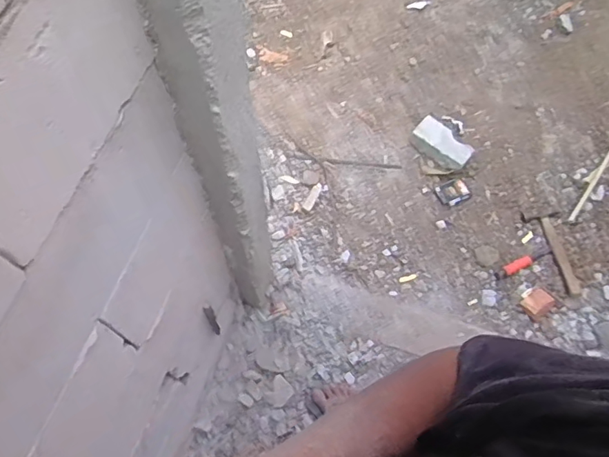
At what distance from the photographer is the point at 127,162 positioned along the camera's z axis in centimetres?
64.7

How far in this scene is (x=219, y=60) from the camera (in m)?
0.67

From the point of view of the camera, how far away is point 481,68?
5.970ft

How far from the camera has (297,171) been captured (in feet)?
5.51

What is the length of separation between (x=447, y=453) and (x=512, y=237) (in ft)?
4.52

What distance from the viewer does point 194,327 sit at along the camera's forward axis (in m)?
1.14

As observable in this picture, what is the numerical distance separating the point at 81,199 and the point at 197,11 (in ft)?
0.78

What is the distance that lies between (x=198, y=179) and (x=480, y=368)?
1.935 feet

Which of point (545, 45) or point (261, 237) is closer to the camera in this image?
point (261, 237)

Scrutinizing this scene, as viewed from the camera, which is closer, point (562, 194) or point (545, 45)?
point (562, 194)

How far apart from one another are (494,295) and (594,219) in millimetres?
385

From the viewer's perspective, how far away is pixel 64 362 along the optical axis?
0.67 meters

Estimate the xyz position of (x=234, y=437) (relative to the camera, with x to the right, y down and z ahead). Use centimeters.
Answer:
(-17.7, 52.4, 135.4)

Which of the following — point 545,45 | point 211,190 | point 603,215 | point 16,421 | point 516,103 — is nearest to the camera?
point 16,421

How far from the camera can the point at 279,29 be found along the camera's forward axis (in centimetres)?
194.5

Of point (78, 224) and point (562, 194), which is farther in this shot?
point (562, 194)

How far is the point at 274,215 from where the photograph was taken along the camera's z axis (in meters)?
1.64

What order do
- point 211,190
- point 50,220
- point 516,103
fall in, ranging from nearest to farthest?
1. point 50,220
2. point 211,190
3. point 516,103

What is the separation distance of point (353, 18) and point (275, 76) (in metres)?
0.36

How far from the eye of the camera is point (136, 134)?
2.122 feet

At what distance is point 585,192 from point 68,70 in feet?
5.09

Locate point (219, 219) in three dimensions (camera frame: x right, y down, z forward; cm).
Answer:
(-16.3, -1.7, 103.7)

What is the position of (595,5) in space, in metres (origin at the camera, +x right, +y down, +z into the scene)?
(1.064, -0.816, 1.973)
